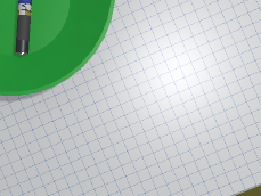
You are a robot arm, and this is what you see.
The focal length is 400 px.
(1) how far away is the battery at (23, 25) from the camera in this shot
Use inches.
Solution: Roughly 12.0 in from the viewpoint.
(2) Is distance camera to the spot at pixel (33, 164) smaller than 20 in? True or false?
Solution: True
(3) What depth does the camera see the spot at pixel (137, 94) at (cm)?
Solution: Roughly 33.0 cm from the viewpoint.
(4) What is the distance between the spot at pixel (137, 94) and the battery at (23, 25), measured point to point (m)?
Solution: About 0.105 m, straight-line.
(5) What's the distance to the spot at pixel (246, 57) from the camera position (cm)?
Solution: I'd say 34.4 cm.
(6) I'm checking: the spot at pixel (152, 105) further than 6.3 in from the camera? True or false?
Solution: True
